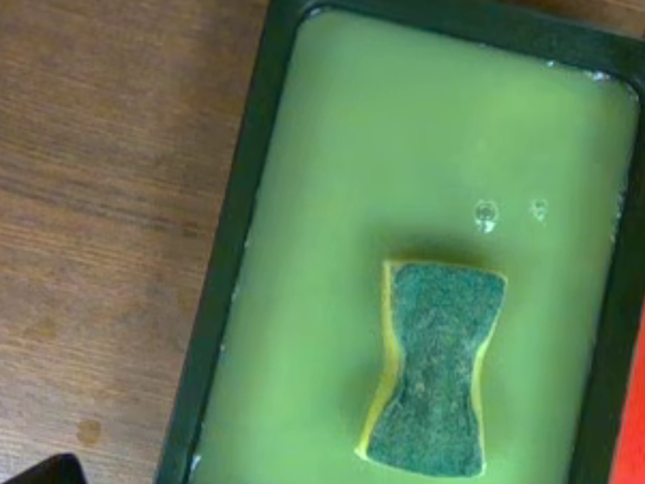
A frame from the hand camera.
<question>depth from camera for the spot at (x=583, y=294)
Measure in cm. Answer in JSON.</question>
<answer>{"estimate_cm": 32.1}</answer>
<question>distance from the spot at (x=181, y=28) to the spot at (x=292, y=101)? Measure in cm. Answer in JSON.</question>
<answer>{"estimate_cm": 6.5}</answer>
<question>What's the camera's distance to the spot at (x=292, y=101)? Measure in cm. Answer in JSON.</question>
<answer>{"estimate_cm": 33.7}</answer>
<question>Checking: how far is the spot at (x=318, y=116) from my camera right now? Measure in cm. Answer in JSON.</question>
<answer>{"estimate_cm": 33.6}</answer>
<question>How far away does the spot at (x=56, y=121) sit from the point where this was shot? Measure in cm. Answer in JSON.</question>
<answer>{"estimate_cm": 34.9}</answer>
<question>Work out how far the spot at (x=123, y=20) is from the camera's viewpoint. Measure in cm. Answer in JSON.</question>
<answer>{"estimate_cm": 35.1}</answer>
